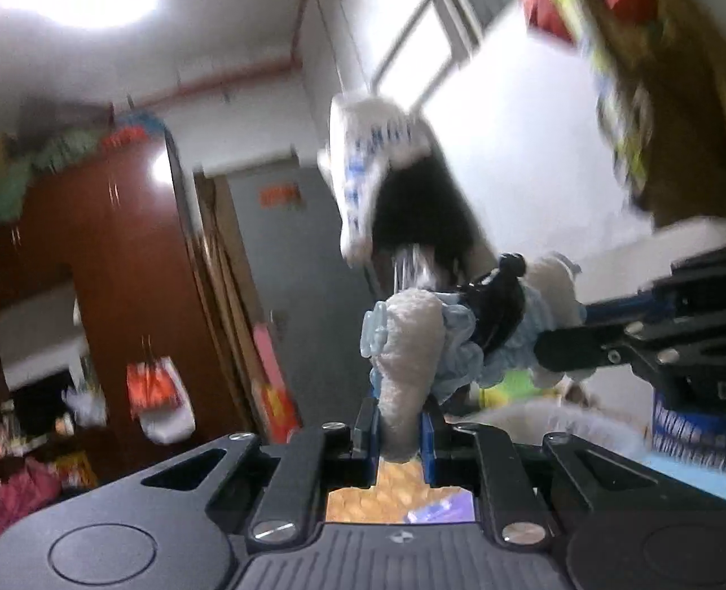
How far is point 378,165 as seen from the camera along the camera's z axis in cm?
127.8

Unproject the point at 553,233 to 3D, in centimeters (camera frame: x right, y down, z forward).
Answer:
(49.7, -16.6, 102.4)

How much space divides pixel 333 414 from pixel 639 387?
6.792 feet

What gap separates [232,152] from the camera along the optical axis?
9.366ft

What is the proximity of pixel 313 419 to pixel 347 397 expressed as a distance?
26.3 cm

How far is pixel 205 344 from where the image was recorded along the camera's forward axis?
2.236 m

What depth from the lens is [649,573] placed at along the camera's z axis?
0.130 ft

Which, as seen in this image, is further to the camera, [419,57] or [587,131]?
[419,57]

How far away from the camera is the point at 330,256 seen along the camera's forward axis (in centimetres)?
275.8

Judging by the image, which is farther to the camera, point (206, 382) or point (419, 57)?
point (206, 382)

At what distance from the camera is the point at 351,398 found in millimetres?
2686

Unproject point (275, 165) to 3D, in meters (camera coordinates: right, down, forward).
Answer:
(-0.600, -0.873, 2.734)

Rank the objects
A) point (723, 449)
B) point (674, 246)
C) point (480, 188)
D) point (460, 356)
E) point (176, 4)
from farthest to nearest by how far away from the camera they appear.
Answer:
point (176, 4) → point (480, 188) → point (674, 246) → point (723, 449) → point (460, 356)

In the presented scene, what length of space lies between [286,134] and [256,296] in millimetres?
1244

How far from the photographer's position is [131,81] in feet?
8.380

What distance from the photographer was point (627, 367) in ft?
2.845

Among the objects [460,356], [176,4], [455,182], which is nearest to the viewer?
[460,356]

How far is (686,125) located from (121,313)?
2511mm

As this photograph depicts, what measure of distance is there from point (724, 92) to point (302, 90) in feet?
10.200

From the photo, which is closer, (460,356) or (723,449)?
(460,356)

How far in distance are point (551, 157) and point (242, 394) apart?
6.944ft

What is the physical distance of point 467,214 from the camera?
1410mm

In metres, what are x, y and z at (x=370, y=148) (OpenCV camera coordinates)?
(0.020, -0.475, 1.320)
